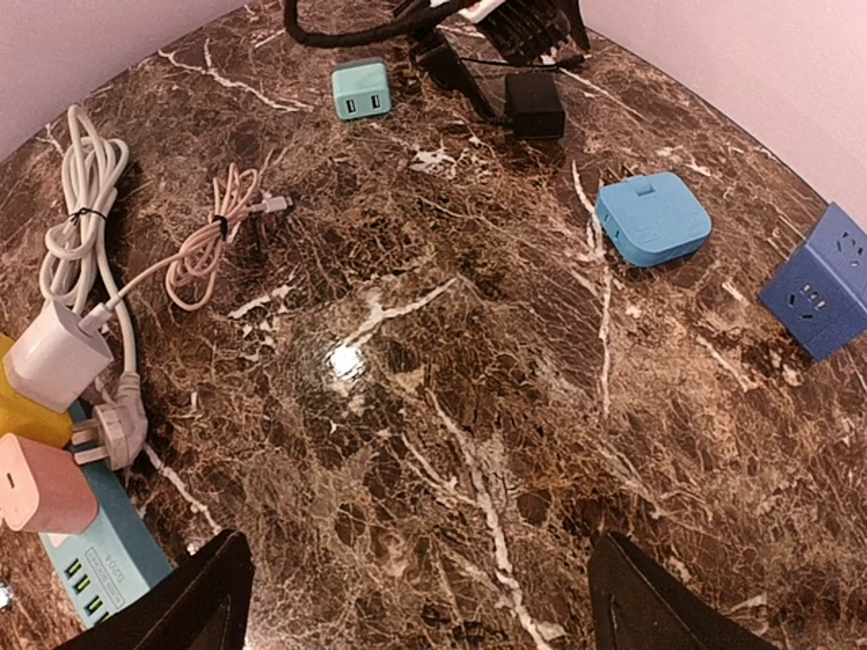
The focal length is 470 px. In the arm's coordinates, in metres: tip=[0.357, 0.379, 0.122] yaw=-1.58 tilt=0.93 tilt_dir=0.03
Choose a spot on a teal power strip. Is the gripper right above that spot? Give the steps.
Teal power strip: pixel (110, 565)
Where the gripper would land: (435, 555)
Error right in the picture: about -0.149 m
Error up in the picture: about -0.020 m
Picture right, in the arm's axes = (cos(yaw), sin(yaw)) = (cos(-1.58), sin(-1.58)) = (-0.009, -1.000)
Picture up, in the arm's axes = (-sin(yaw), cos(yaw)) = (1.000, -0.009)
Move = error right * picture right + error up * picture up = -0.149 * (-0.009, -1.000) + (-0.020) * (1.000, -0.009) = (-0.019, 0.149) m
Target = tip + move = (0.357, 0.379) + (-0.019, 0.149) = (0.338, 0.528) m
Length of the move = sqrt((-0.019)^2 + 0.149^2) = 0.150 m
Lined up (within 0.02 m)? 0.150 >= 0.02, so no
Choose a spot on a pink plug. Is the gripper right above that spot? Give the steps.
Pink plug: pixel (46, 494)
Where the gripper would land: (435, 555)
Error right in the picture: about -0.159 m
Error up in the picture: about 0.006 m
Picture right, in the arm's axes = (cos(yaw), sin(yaw)) = (cos(-1.58), sin(-1.58)) = (-0.009, -1.000)
Picture up, in the arm's axes = (-sin(yaw), cos(yaw)) = (1.000, -0.009)
Move = error right * picture right + error up * picture up = -0.159 * (-0.009, -1.000) + 0.006 * (1.000, -0.009) = (0.007, 0.159) m
Target = tip + move = (0.357, 0.379) + (0.007, 0.159) = (0.364, 0.538) m
Length of the move = sqrt(0.007^2 + 0.159^2) = 0.159 m
Lined up (within 0.02 m)? 0.159 >= 0.02, so no
